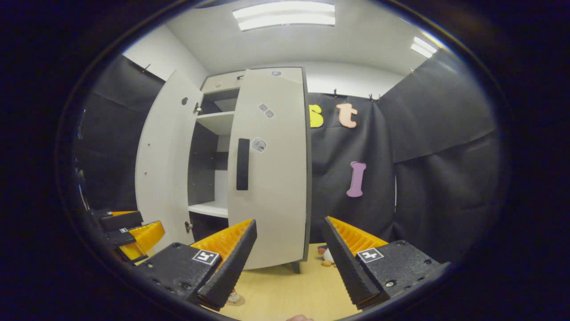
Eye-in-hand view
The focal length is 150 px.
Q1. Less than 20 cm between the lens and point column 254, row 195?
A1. nope

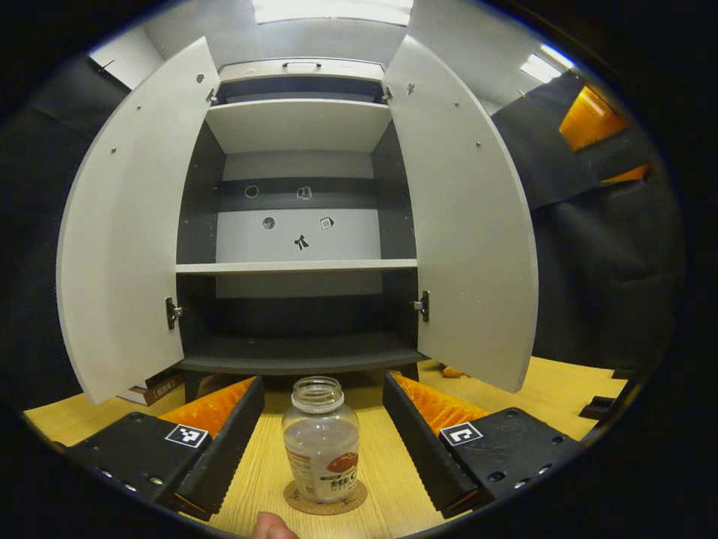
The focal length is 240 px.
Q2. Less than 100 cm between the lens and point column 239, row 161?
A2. yep

